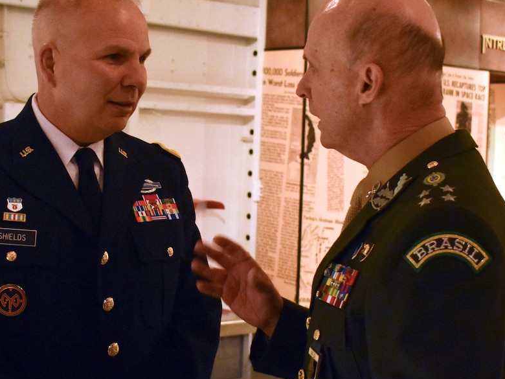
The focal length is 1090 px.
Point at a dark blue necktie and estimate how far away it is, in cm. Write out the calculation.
Position in the image: (89, 184)
Edge pixels: (83, 148), (96, 229)
Apparent span = sqrt((96 - 83)**2 + (229 - 148)**2) = 82 px
Real span ~ 17.0 cm
Distance = focal length * real span / apparent span = 1090 * 17.0 / 82 = 226.0 cm
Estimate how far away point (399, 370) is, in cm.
172.7
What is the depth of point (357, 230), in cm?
193.0
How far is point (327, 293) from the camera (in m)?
1.935
